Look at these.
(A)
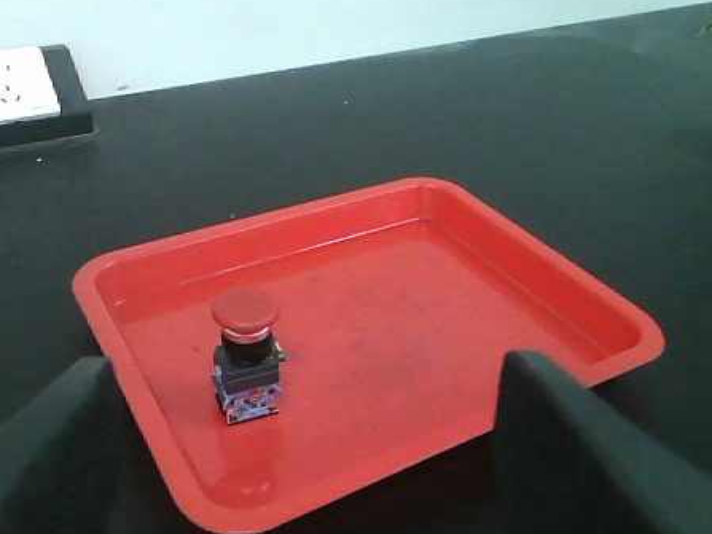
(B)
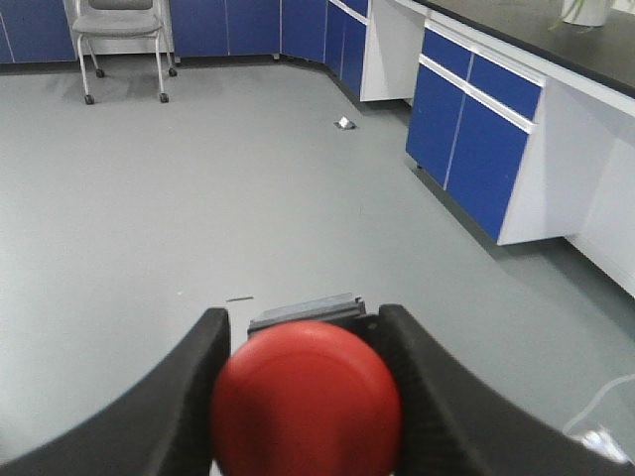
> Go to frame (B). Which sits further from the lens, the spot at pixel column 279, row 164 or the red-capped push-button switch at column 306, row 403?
the spot at pixel column 279, row 164
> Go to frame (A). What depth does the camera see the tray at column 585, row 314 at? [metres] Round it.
0.56 m
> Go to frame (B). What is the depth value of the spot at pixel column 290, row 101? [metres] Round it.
3.10 m
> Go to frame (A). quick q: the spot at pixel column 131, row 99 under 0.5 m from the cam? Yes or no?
no
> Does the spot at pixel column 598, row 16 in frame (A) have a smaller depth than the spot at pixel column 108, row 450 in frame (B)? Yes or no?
no
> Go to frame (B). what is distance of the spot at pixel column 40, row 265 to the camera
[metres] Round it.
1.71 m
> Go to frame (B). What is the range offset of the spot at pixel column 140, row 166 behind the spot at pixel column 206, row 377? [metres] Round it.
2.24 m
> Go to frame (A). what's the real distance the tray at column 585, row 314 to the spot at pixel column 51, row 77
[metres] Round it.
0.56 m
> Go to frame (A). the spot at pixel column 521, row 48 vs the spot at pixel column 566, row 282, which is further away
the spot at pixel column 521, row 48
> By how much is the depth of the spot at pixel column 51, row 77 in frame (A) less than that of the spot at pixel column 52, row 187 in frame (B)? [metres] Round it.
1.36 m
